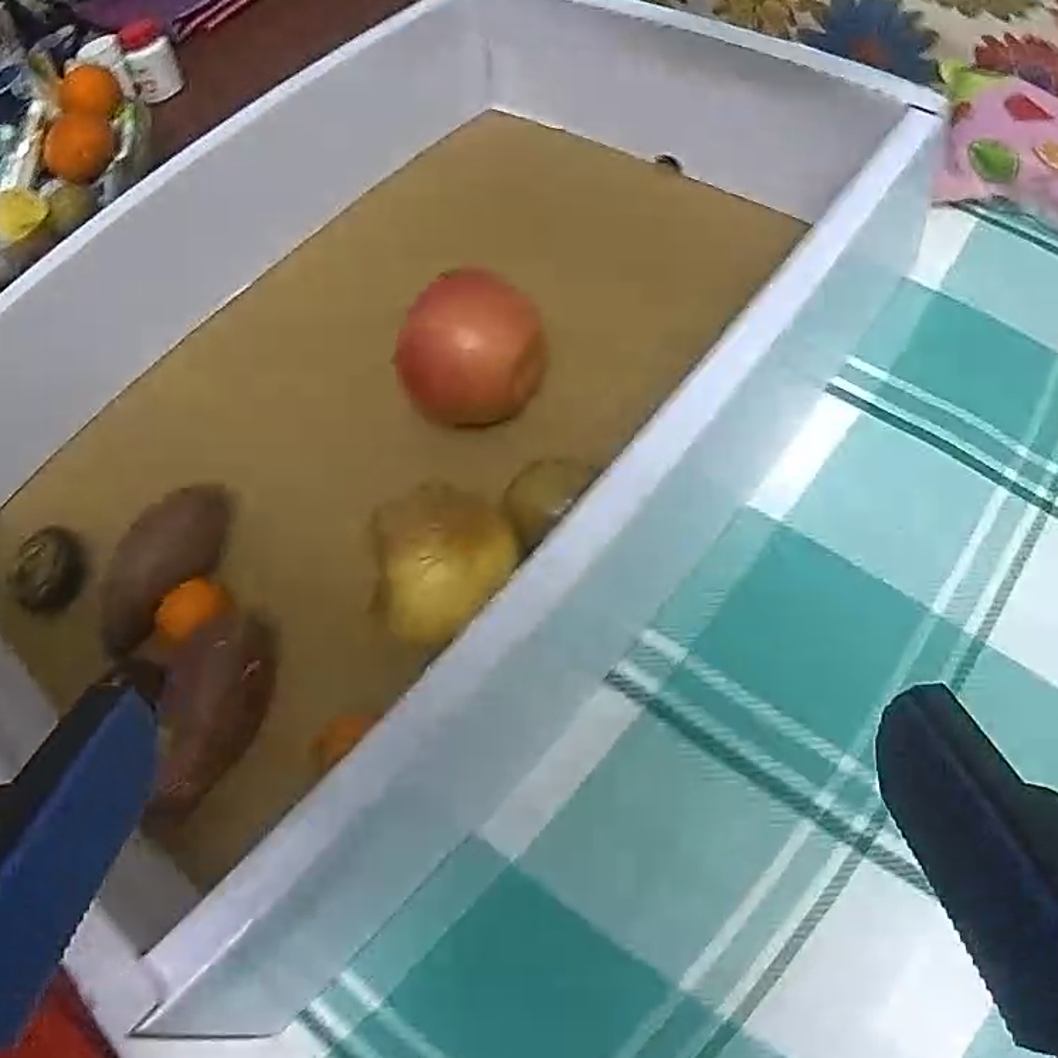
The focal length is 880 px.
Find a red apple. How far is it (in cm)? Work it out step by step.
Pixel: (470, 346)
Edge pixels: (424, 415), (517, 287)
Apparent size = √((517 - 424)² + (415 - 287)²) = 158 px
True size ≈ 7.0 cm
Depth = focal length × true size / apparent size = 880 × 7.0 / 158 = 39.0 cm
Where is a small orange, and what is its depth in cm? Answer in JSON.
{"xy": [75, 148], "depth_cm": 66.3}
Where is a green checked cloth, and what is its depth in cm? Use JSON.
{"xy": [675, 1038], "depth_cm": 24.5}
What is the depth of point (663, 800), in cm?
30.0
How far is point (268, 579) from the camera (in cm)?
37.6
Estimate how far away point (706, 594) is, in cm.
34.8
